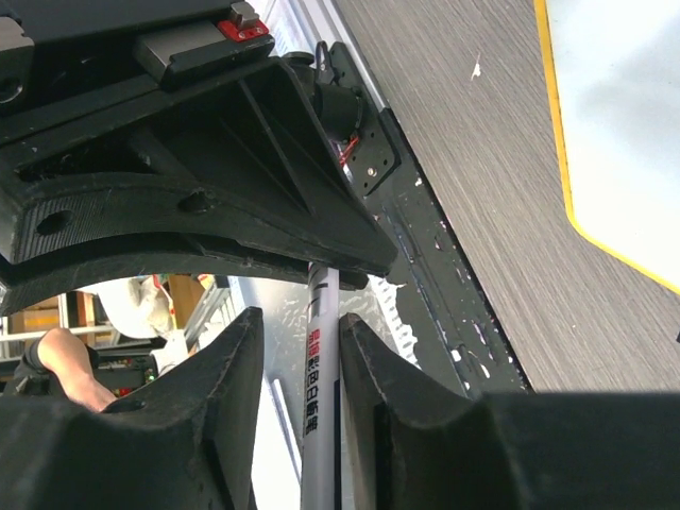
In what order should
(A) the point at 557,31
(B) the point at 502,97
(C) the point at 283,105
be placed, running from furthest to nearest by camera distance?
(B) the point at 502,97 → (A) the point at 557,31 → (C) the point at 283,105

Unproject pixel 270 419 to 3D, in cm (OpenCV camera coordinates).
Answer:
(-11.6, 27.2, 75.0)

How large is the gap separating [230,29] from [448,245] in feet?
1.177

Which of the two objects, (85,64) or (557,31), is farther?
(557,31)

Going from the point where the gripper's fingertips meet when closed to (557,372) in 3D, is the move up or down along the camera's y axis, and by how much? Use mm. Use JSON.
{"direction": "down", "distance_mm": 73}

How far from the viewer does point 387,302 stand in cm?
52.7

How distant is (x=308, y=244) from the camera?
0.139m

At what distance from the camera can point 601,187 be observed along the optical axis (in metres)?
0.265

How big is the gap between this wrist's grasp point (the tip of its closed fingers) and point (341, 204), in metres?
0.040

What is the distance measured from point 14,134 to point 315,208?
0.084 m

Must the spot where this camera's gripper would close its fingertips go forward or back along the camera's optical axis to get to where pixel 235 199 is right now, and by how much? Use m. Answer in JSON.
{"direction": "back", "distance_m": 0.030}

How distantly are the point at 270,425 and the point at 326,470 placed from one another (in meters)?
0.696

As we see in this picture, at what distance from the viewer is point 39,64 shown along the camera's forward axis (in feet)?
0.288

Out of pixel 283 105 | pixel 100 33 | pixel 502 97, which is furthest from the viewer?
pixel 502 97

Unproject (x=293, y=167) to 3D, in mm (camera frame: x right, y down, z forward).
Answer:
(-15, -28, 148)

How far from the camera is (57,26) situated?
8.9 cm

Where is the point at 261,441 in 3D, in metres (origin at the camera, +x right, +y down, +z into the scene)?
(-0.135, 0.321, 0.778)

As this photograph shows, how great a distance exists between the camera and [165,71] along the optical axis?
0.353 feet

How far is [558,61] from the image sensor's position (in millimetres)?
222

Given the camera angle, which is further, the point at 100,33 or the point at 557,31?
the point at 557,31

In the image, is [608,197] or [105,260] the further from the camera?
[608,197]

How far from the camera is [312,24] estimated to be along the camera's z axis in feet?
2.060

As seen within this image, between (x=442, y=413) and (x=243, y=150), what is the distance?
0.113m

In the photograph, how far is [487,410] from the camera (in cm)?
3.6

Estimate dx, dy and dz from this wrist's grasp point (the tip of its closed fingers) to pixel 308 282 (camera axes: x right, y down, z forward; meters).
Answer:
(0.002, -0.011, 0.003)

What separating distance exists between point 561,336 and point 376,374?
328 mm

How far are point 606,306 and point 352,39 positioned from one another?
41.7cm
